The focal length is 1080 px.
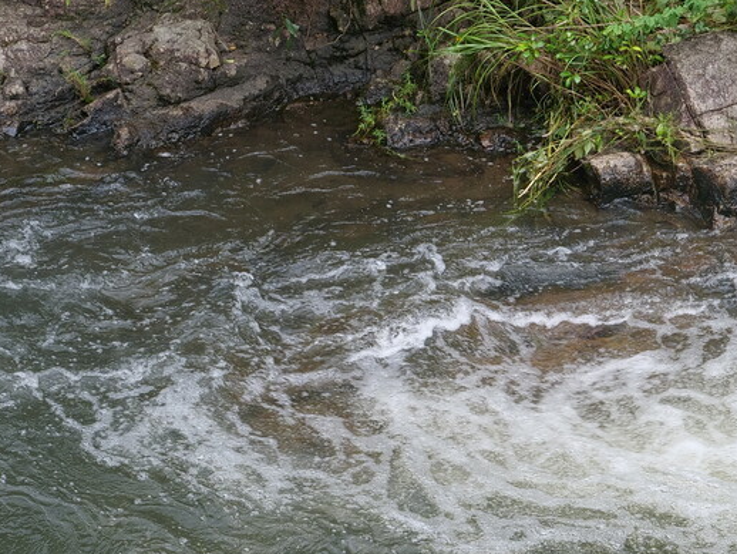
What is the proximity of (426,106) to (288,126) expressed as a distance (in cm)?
93

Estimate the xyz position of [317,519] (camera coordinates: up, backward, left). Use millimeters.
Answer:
(-913, -4066, 189)

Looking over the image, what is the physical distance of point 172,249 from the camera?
6066mm

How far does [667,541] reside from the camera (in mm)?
3821

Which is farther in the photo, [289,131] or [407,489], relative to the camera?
[289,131]

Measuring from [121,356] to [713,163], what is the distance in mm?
3377

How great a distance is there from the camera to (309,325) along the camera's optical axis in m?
5.33

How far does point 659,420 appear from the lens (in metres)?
4.48

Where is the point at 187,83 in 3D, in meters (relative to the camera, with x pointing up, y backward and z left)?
(1.28, -7.40, 1.19)

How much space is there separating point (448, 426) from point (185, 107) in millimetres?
3594

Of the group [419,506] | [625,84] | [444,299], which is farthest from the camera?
[625,84]

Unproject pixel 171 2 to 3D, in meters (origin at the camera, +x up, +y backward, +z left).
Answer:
(1.88, -7.69, 1.34)

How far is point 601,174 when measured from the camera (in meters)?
6.17

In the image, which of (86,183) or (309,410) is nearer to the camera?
(309,410)

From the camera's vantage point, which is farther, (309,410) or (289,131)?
(289,131)

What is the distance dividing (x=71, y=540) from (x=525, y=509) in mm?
1683

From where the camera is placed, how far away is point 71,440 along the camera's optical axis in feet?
15.0

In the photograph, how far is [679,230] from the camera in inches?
233

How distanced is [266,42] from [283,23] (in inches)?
6.8

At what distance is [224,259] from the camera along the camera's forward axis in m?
5.95

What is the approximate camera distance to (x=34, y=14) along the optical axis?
7.67 metres

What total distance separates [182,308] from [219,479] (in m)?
1.42

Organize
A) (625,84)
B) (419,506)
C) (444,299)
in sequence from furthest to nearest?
(625,84), (444,299), (419,506)
